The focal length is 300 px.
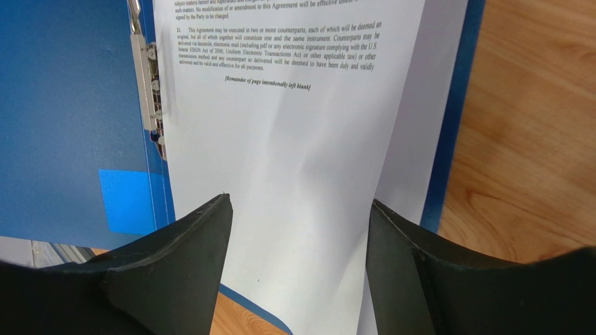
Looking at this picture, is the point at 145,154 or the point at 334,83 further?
the point at 145,154

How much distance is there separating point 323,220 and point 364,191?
0.04 metres

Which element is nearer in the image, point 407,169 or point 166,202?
point 407,169

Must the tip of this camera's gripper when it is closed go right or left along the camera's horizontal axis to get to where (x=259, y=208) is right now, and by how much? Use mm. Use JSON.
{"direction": "left", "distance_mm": 25}

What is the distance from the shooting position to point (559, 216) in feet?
0.41

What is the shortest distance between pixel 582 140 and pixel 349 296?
146mm

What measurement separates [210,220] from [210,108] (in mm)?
127

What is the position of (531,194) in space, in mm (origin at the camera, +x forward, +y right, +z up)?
(130, 104, -12)

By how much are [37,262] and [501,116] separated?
0.79 m

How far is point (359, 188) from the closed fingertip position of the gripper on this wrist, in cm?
4.4

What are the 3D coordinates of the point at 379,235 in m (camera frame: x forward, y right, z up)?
(0.108, 0.031, -0.025)

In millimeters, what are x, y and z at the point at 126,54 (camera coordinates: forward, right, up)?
(254, -142, 96)

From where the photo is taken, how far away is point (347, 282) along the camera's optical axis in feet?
0.64

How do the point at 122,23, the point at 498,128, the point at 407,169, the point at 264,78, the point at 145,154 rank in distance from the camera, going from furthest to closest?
the point at 145,154 → the point at 122,23 → the point at 264,78 → the point at 407,169 → the point at 498,128

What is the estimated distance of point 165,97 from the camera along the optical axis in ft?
0.80

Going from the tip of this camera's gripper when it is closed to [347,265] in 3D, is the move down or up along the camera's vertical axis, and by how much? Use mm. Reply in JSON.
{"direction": "down", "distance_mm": 46}

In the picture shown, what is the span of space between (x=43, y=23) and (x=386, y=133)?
0.979 ft

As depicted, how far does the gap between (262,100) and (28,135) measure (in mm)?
261

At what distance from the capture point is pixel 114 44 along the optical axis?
0.827 feet

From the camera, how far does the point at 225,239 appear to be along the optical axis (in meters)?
0.14

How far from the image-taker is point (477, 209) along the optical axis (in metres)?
0.14

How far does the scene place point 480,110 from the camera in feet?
0.43

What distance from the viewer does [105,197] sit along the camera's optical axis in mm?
302

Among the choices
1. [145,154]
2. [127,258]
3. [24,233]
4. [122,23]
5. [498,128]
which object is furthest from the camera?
[24,233]

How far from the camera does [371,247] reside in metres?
0.12

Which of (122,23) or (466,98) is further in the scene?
(122,23)

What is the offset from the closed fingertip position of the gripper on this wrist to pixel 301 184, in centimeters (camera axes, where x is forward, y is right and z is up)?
(4.4, 0.5, 0.6)
